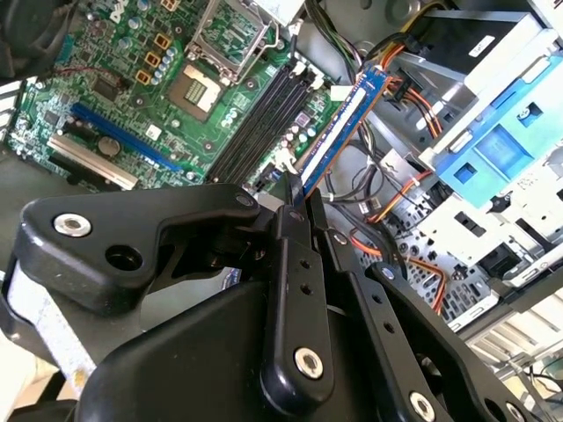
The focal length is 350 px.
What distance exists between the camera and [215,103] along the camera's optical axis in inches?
12.82

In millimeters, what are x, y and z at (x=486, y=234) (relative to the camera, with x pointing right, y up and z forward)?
(143, -17, 239)

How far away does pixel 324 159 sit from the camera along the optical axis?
0.512ft

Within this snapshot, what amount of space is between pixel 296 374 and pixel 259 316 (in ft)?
0.065

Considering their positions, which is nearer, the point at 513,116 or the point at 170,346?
the point at 170,346

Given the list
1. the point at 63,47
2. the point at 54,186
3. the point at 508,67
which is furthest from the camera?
the point at 54,186

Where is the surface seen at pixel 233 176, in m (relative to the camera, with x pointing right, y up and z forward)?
(-0.049, 0.035, 0.362)

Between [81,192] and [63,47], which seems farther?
[81,192]

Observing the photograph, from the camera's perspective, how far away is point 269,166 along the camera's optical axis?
13.96 inches

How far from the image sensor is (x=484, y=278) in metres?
0.280

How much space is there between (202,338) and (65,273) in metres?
0.029

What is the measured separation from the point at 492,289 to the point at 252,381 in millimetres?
260

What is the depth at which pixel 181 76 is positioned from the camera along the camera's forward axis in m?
0.314

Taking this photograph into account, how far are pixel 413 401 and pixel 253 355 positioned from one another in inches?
1.23

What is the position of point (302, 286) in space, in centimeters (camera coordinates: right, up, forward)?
(0.5, -1.8, 8.5)

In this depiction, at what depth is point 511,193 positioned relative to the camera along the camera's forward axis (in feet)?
0.736

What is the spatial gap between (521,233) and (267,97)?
0.761 ft

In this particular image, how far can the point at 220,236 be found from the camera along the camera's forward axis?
10.5 centimetres

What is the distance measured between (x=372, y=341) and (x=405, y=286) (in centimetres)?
3.9

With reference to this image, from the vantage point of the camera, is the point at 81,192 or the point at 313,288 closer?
the point at 313,288

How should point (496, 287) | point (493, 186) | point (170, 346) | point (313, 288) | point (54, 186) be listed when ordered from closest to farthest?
point (170, 346) → point (313, 288) → point (493, 186) → point (496, 287) → point (54, 186)

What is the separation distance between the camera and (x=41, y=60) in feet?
0.807

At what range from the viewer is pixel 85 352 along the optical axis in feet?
0.206
